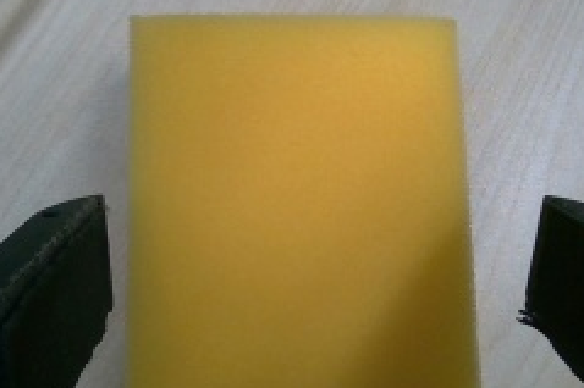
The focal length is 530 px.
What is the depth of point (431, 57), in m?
0.11
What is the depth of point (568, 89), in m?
0.15
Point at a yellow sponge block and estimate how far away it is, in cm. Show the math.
Position in the image: (304, 352)
Opposite edges: (130, 248), (467, 248)
Span in the image = 467 - 130 = 337 px
Real span ≈ 6.5 cm
Distance = focal length × real span / span in the image = 530 × 6.5 / 337 = 10.2 cm
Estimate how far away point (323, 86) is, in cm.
10.6
